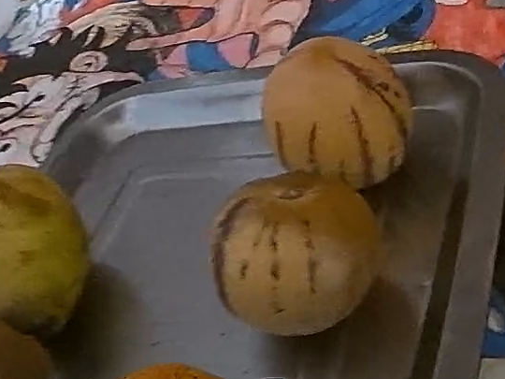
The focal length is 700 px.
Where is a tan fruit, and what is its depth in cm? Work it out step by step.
Location: (338, 109)
Opposite edges: (264, 89), (409, 129)
Size in the image = √((409 − 264)² + (129 − 89)²) = 150 px
Real size ≈ 4.9 cm
Distance = focal length × real size ÷ size in the image = 700 × 4.9 ÷ 150 = 22.9 cm
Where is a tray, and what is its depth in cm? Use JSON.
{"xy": [151, 164], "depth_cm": 30.3}
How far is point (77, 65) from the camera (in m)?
0.413
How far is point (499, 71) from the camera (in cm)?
22.7
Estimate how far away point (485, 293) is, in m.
0.171
